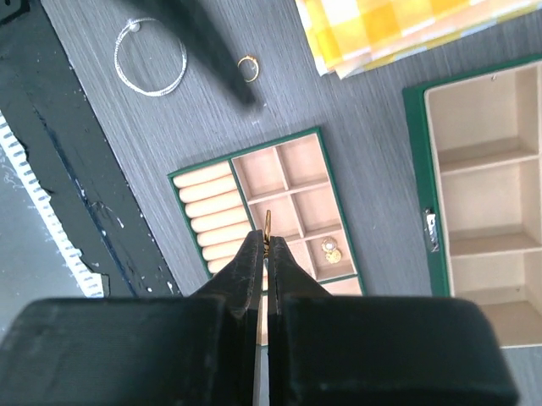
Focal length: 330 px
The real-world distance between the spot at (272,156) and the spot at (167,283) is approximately 20.1 cm.
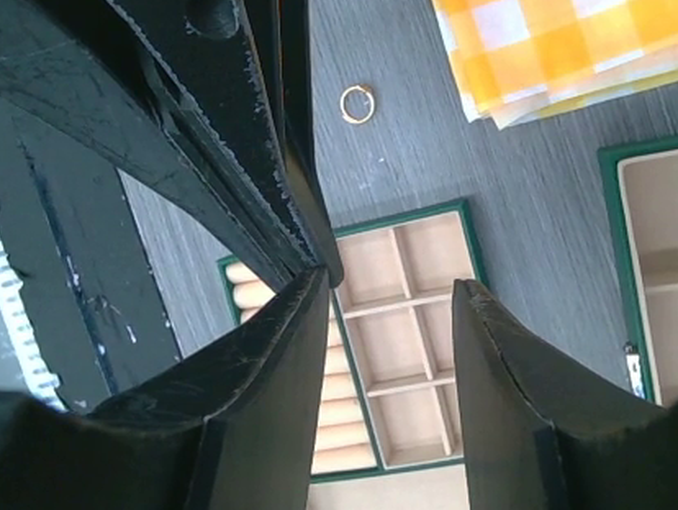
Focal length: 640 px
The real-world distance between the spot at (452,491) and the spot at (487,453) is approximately 33.6 cm.
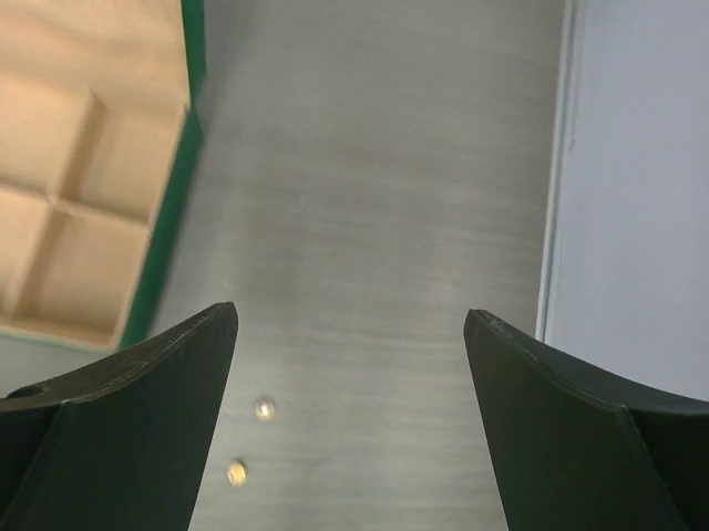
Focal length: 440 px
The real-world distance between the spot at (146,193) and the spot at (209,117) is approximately 7.7 cm.
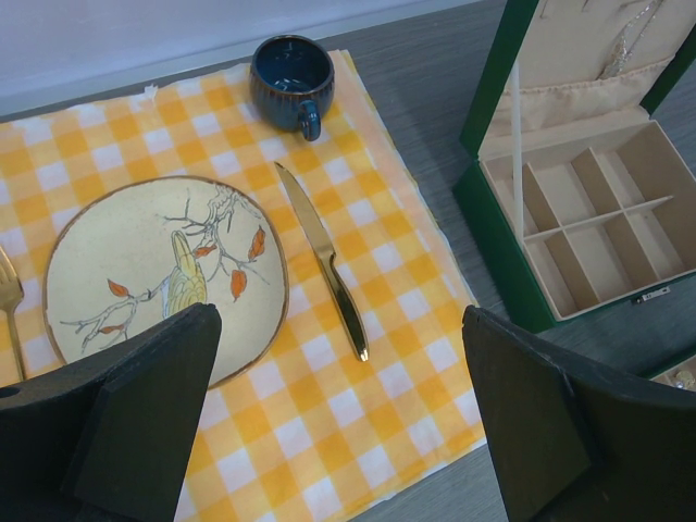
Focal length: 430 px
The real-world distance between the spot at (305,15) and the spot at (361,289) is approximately 34.9 cm.
